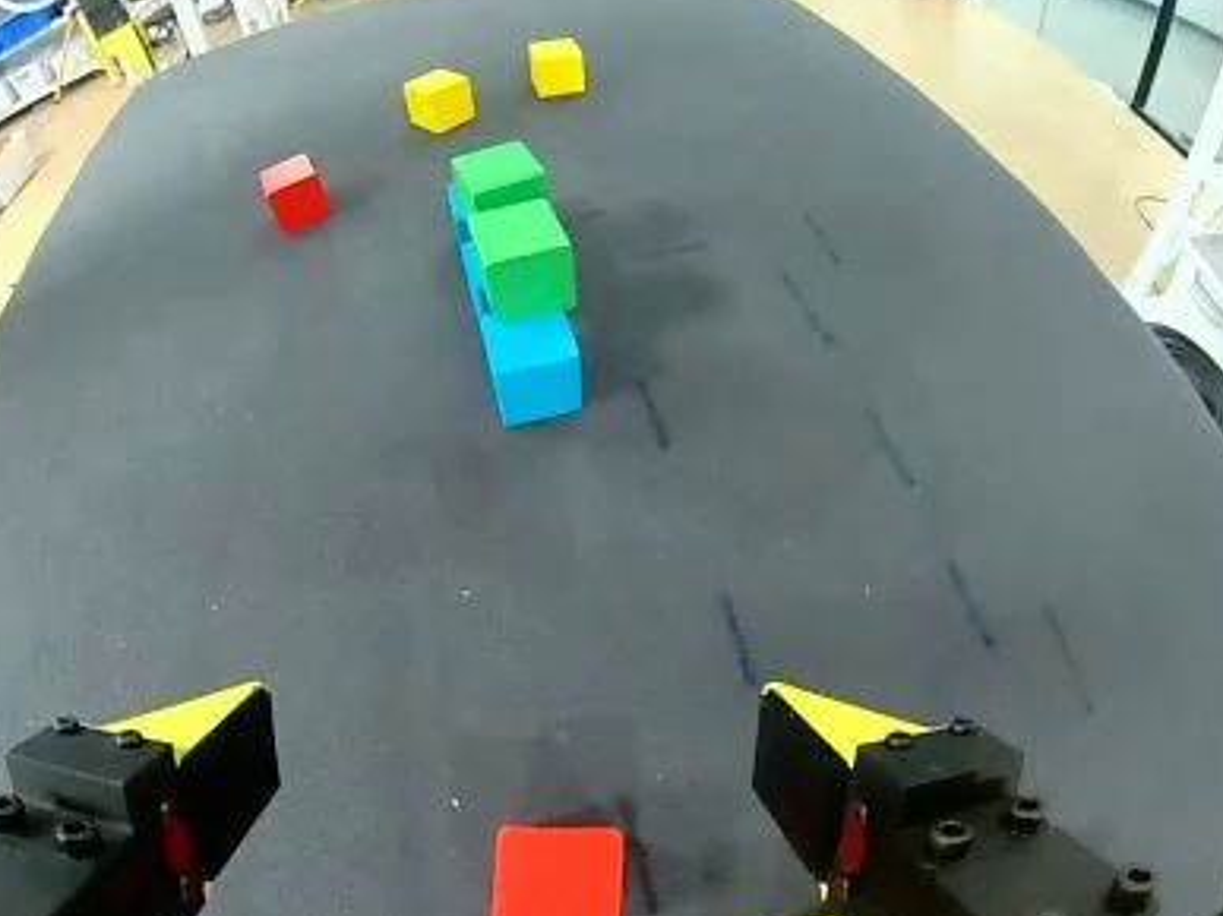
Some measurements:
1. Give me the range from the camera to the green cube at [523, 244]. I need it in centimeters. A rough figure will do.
Approximately 21 centimeters.
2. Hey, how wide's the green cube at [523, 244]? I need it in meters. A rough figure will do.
Approximately 0.03 meters.
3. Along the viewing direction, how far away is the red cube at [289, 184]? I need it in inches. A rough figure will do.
Approximately 12 inches.
